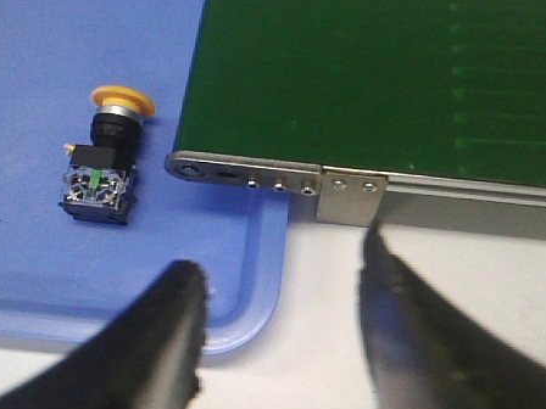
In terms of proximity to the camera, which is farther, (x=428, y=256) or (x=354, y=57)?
(x=428, y=256)

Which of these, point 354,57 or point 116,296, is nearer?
point 354,57

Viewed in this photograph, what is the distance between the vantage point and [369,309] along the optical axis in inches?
4.43

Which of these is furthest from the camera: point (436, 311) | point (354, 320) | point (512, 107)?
point (354, 320)

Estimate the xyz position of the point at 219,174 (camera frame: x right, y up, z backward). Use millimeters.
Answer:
(-27, 15, -308)

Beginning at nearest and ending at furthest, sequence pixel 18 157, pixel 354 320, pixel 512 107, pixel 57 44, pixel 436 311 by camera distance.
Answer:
1. pixel 436 311
2. pixel 512 107
3. pixel 354 320
4. pixel 18 157
5. pixel 57 44

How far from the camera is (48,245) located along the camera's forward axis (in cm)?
35.2

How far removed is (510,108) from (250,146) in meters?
0.133

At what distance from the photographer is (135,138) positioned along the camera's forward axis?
14.16 inches

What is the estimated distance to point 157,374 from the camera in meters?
0.083

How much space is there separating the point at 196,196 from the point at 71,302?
9.0 centimetres

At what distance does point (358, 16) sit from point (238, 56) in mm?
71

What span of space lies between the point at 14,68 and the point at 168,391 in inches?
14.25

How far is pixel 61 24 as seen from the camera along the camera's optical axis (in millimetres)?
408

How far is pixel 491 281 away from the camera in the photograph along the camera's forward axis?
346mm

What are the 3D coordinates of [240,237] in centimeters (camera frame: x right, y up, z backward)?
(-1.9, -1.9, -35.3)

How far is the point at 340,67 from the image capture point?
0.313 meters

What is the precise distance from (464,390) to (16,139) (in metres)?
0.363

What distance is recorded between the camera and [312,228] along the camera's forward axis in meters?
0.357

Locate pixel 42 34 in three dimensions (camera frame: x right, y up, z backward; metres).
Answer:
(-0.157, 0.115, -0.405)

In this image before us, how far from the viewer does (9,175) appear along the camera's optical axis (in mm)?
368

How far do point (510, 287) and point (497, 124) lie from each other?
0.101 metres

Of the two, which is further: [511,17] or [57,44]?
[57,44]
